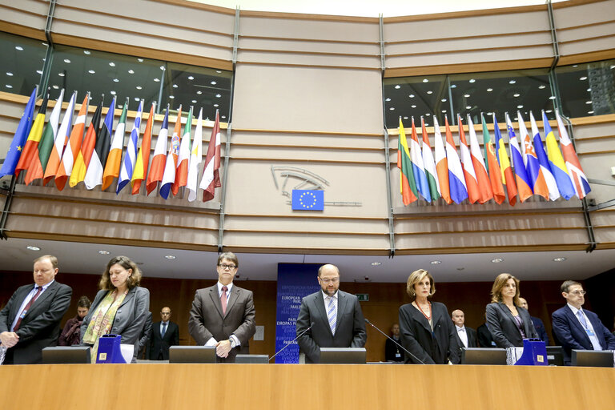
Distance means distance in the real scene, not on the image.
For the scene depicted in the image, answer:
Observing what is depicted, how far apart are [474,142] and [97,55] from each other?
6276 millimetres

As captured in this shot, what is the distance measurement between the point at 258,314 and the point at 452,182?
182 inches

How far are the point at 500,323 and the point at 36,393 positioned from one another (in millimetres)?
3547

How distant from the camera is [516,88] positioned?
7.54 meters

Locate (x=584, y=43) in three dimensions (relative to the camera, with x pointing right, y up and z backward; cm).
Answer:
(466, 272, -736)

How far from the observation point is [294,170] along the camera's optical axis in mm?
6992

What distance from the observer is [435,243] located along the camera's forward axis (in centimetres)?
660

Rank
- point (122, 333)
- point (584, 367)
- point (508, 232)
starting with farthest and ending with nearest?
1. point (508, 232)
2. point (122, 333)
3. point (584, 367)

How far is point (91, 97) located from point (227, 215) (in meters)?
2.83

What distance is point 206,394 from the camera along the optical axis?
2146mm

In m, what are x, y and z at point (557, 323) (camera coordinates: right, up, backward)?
(2.50, -1.19, -4.36)

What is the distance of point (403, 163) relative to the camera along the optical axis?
686 centimetres

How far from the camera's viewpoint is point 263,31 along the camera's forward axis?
7.75m

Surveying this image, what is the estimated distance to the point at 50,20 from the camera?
6.91 m

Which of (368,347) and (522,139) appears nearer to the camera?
(522,139)

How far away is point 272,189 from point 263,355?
4.57 metres

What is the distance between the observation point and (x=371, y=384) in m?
2.21

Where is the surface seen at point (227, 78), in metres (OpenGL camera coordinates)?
(-1.40, 2.21, -7.61)

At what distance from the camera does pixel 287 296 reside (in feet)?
24.4

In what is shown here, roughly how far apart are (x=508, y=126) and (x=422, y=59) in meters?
1.93

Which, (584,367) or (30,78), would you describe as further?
(30,78)

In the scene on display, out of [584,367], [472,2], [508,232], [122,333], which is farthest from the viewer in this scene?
[472,2]
